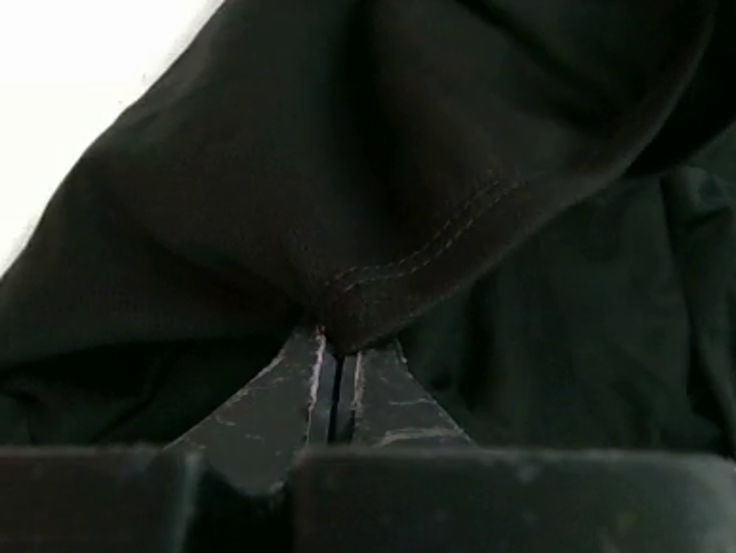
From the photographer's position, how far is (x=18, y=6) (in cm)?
21.3

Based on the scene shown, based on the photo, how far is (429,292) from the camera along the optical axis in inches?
5.75

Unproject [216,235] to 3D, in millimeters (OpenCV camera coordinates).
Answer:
(-37, -10, 183)

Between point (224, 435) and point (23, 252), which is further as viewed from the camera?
point (23, 252)

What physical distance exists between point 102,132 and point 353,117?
0.250 ft

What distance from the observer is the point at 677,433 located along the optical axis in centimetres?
33.2

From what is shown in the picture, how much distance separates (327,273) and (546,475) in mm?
123

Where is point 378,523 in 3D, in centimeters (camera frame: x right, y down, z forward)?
(0.0, 1.1, 3.3)

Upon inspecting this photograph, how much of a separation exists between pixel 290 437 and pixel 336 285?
6.4 centimetres

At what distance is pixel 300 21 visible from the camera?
0.754ft

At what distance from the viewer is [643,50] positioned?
226mm

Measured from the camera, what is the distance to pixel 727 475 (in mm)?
34

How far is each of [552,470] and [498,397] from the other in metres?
0.252

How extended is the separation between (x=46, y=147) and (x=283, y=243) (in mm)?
89

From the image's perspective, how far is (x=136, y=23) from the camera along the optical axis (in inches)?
9.09

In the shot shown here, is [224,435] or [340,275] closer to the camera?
[224,435]

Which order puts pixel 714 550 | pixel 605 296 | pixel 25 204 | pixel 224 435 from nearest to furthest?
pixel 714 550, pixel 224 435, pixel 25 204, pixel 605 296

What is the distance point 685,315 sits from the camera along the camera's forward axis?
341mm

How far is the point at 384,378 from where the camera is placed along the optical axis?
0.104 m

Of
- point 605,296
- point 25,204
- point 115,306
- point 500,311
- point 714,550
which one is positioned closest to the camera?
point 714,550

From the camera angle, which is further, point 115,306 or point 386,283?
point 115,306

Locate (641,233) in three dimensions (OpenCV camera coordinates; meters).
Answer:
(0.124, -0.020, 0.336)

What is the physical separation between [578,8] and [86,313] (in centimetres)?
17.3
